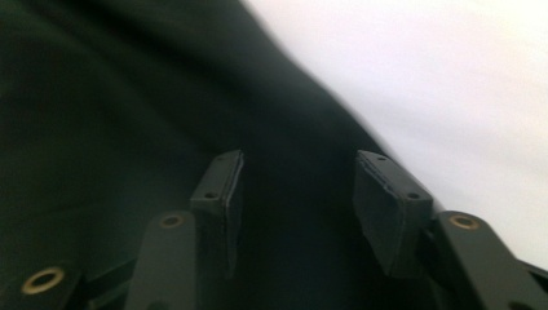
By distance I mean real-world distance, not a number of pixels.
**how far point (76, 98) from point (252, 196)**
about 13.2 cm

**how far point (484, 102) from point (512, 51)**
about 5.3 cm

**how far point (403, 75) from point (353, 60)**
about 3.2 cm

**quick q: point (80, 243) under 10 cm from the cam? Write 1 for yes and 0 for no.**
0

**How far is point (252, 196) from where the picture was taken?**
about 14.5 cm

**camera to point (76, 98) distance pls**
about 17.7 cm

